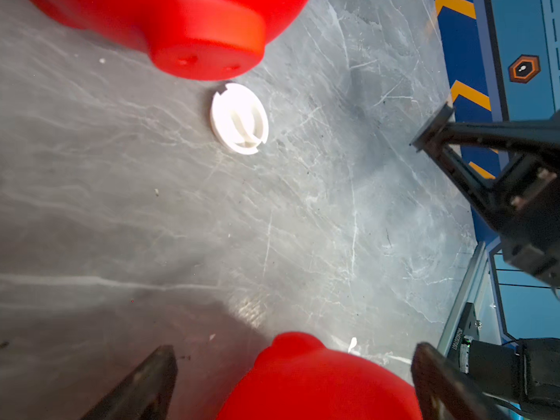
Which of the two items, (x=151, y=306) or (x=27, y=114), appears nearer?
(x=27, y=114)

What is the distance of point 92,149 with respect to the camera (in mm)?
107

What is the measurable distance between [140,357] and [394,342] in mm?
236

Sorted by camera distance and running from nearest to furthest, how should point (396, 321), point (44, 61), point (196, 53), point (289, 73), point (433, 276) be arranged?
point (196, 53) < point (44, 61) < point (289, 73) < point (396, 321) < point (433, 276)

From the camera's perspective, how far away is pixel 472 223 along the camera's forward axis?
526mm

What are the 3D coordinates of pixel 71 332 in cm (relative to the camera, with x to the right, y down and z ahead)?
(-7.4, 4.1, 9.8)

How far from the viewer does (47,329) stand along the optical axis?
0.094m

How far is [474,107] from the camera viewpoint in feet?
1.728

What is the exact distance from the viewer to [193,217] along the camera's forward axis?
0.431ft

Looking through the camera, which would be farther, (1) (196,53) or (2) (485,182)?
(2) (485,182)

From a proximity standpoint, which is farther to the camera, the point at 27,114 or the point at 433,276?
the point at 433,276

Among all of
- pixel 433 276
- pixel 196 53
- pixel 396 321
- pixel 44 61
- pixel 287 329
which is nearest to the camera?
pixel 196 53

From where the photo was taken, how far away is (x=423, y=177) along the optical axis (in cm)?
35.2

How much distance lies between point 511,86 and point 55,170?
0.682m

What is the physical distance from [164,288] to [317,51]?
0.194 metres

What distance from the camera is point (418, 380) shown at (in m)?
0.090

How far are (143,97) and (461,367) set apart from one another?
0.470 m

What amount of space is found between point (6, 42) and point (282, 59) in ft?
0.446

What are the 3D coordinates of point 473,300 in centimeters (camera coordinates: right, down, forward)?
(36.7, 16.1, 47.6)

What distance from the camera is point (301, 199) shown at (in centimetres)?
18.4

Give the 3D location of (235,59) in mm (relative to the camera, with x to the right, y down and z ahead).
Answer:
(-14, -46, 87)

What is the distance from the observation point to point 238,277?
0.477 ft

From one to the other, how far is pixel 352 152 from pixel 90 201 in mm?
193
